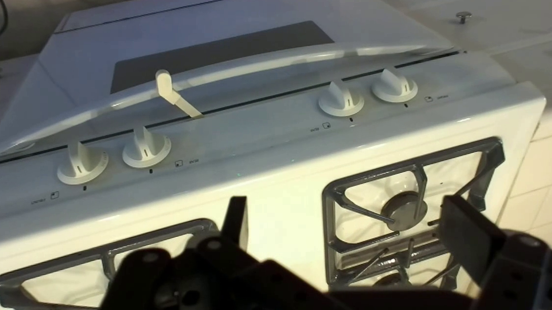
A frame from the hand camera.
Which one is less deep in the scene, the surface at x=227, y=14 or the bent cream lever located at x=167, y=90?
the bent cream lever located at x=167, y=90
Which one is less deep in the scene, the surface at x=382, y=290 or the surface at x=445, y=147?
the surface at x=382, y=290
Which one is less deep in the scene, the white gas stove located at x=279, y=196 or the surface at x=367, y=35?
the white gas stove located at x=279, y=196
Which one is less deep in the scene, the surface at x=178, y=303 or the surface at x=210, y=123?
the surface at x=178, y=303
Which one is less deep in the scene, the surface at x=64, y=200 or the curved white handle located at x=279, y=62?
the surface at x=64, y=200
How far does the white gas stove located at x=279, y=196 sit from the bent cream lever located at x=167, y=90? Report lengths in millimeters.
188 mm
Kindly provide the distance between the surface at x=382, y=290 and the curved white handle located at x=279, y=62. Report lengths in millimeters.
436 mm
